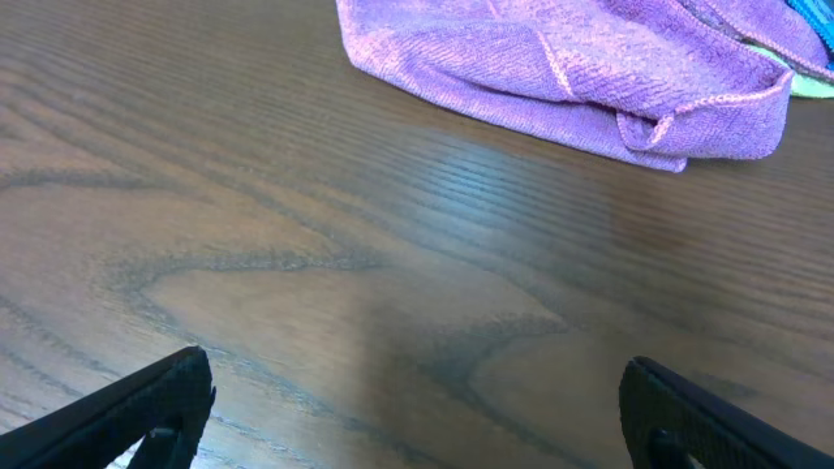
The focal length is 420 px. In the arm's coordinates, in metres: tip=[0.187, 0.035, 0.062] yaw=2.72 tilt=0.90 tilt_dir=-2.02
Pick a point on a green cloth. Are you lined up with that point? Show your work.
Green cloth: at (809, 86)
Spot straight below the gripper: (407, 411)
Offset right in the picture ≈ 0.224 m
Offset up in the picture ≈ 0.172 m
Picture right, in the arm's axes = (cos(yaw), sin(yaw)) = (cos(2.72), sin(2.72)) = (-0.912, 0.409)
Picture up, in the arm's axes = (-sin(yaw), cos(yaw)) = (-0.409, -0.912)
Move = offset right × picture right + offset up × picture up = 0.224 × (-0.912, 0.409) + 0.172 × (-0.409, -0.912) = (-0.275, -0.065) m
New position = tip + move = (0.187, 0.035) + (-0.275, -0.065) = (-0.088, -0.030) m
Distance to move = √((-0.275)² + (-0.065)²) = 0.283 m
Lined up (within 0.02 m)? 0.283 ≥ 0.02, so no
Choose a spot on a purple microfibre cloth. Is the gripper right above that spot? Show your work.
Purple microfibre cloth: at (623, 78)
Spot straight below the gripper: (407, 411)
Offset right in the picture ≈ 0.095 m
Offset up in the picture ≈ 0.138 m
Picture right, in the arm's axes = (cos(yaw), sin(yaw)) = (cos(2.72), sin(2.72)) = (-0.912, 0.409)
Picture up, in the arm's axes = (-sin(yaw), cos(yaw)) = (-0.409, -0.912)
Move = offset right × picture right + offset up × picture up = 0.095 × (-0.912, 0.409) + 0.138 × (-0.409, -0.912) = (-0.143, -0.087) m
New position = tip + move = (0.187, 0.035) + (-0.143, -0.087) = (0.044, -0.052) m
Distance to move = √((-0.143)² + (-0.087)²) = 0.167 m
Lined up (within 0.02 m)? 0.167 ≥ 0.02, so no
